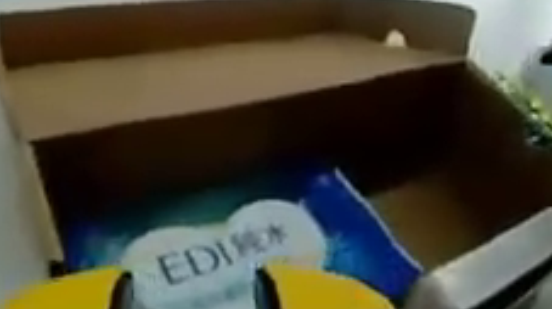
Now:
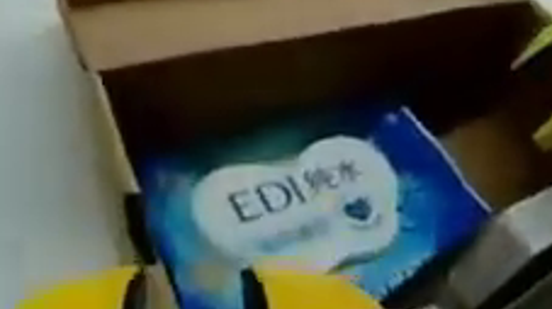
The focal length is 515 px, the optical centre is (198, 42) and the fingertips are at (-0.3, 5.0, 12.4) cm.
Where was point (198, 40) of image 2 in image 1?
[131, 105]
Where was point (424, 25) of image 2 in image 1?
[357, 89]
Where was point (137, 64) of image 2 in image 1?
[68, 133]
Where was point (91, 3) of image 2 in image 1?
[28, 64]
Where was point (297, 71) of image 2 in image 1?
[229, 136]
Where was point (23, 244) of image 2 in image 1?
out of view
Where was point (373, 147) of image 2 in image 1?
[303, 209]
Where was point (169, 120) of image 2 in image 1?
[98, 186]
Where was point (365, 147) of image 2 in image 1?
[295, 210]
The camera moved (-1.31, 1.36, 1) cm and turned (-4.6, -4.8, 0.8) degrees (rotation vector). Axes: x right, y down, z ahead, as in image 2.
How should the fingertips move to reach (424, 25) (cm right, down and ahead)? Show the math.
In image 1: (357, 89)
Lens distortion: too large to triangulate
Depth ≈ 27.0 cm
Right of the camera ≈ 12.7 cm
Down from the camera ≈ -0.9 cm
Offset = (right, down, depth) − fingertips = (12.7, -0.9, 27.0) − (-0.3, 5.0, 12.4) = (13.0, -5.9, 14.6) cm
If I closed now, would that point be between the fingertips? no
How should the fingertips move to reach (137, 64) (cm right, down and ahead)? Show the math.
In image 1: (68, 133)
Lens distortion: too large to triangulate
Depth ≈ 21.5 cm
Right of the camera = (x − centre x) × depth / focal length = (137 − 198) × 21.5 / 515 = -2.5 cm
Down from the camera = (y − centre y) × depth / focal length = (64 − 42) × 21.5 / 515 = 0.9 cm
Offset = (right, down, depth) − fingertips = (-2.5, 0.9, 21.5) − (-0.3, 5.0, 12.4) = (-2.2, -4.1, 9.1) cm
If I closed now, would that point be between the fingertips? no
